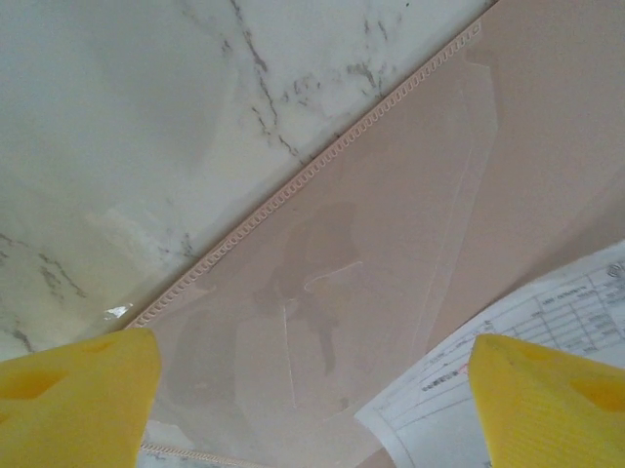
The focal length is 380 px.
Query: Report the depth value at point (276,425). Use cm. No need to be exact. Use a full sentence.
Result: Point (276,425) sits 16cm from the camera.
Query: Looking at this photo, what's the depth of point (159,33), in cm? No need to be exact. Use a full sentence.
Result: The scene depth at point (159,33) is 7cm.
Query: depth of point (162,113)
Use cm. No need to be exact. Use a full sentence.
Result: The scene depth at point (162,113) is 8cm.
